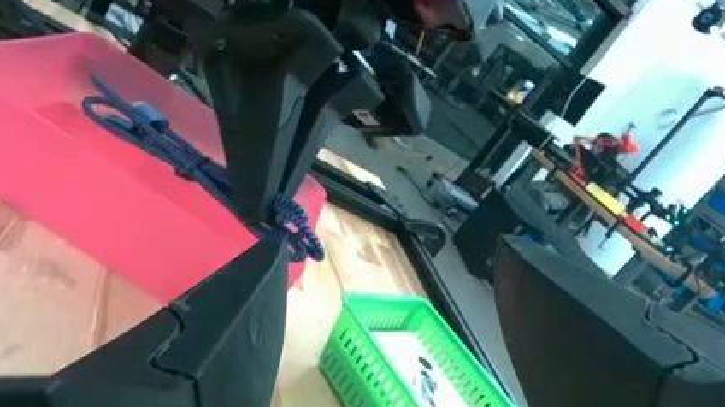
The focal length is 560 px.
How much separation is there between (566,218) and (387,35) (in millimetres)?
3626

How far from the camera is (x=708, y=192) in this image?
12.268 feet

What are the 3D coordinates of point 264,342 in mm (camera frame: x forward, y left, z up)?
(86, 15, -21)

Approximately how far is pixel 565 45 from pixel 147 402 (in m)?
5.200

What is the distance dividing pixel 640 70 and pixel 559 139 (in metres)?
1.409

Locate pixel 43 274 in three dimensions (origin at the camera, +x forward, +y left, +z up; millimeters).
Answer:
(321, 186, -41)

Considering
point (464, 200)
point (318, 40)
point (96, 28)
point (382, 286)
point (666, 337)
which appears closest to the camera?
point (666, 337)

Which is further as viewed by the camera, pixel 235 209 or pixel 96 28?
pixel 96 28

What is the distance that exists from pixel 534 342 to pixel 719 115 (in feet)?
13.992

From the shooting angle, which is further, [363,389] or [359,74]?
[363,389]

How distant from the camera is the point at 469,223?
358.5cm

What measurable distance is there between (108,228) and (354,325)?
0.174 meters

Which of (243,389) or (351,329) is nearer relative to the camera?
(243,389)

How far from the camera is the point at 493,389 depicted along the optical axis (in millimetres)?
424

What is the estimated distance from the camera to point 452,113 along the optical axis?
4.412 m

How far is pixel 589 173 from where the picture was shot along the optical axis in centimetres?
363.9

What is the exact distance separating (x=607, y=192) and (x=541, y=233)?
63.3 cm

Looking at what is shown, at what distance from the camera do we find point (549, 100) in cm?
382.3

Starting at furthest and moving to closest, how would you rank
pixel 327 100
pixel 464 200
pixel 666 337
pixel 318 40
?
pixel 464 200 > pixel 327 100 > pixel 318 40 > pixel 666 337

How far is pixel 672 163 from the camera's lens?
371.4cm

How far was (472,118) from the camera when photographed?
4.371 metres

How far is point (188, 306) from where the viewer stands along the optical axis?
74mm

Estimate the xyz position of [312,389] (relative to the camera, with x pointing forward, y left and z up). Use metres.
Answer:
(0.391, 0.035, -0.127)
